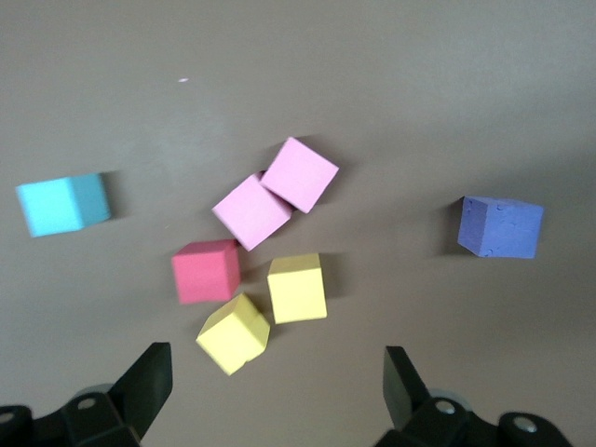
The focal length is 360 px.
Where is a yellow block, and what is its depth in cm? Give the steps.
Pixel: (235, 334)
Opposite edges: (209, 355), (260, 314)
Apparent size = √((260 − 209)² + (355 − 314)²) = 65 px
Physical size ≈ 8.1 cm
Distance = focal length × physical size ÷ apparent size = 360 × 8.1 ÷ 65 = 44.9 cm
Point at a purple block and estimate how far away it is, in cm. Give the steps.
Pixel: (299, 174)
Opposite edges: (275, 159), (323, 191)
Apparent size = √((323 − 275)² + (191 − 159)²) = 58 px
Physical size ≈ 6.2 cm
Distance = focal length × physical size ÷ apparent size = 360 × 6.2 ÷ 58 = 38.5 cm
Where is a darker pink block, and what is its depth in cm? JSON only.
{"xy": [206, 267], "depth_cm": 41.5}
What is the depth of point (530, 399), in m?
0.508
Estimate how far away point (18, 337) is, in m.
0.507
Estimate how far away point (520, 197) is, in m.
0.446
